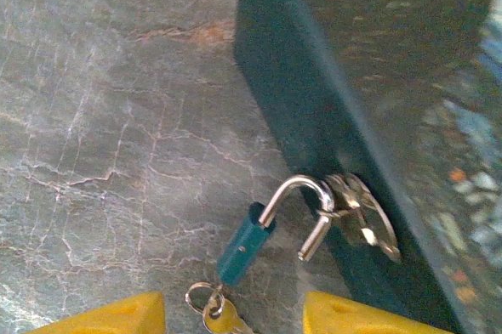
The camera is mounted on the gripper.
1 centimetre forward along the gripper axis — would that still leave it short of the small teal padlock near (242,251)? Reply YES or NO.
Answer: YES
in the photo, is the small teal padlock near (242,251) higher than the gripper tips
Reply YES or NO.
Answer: YES
